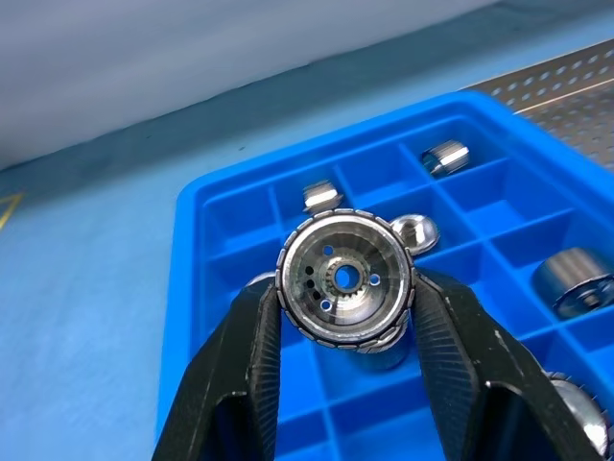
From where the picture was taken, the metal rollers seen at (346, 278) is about 4.1 in away.
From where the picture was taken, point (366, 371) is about 7.2 in away.
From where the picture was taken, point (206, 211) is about 9.6 in away.
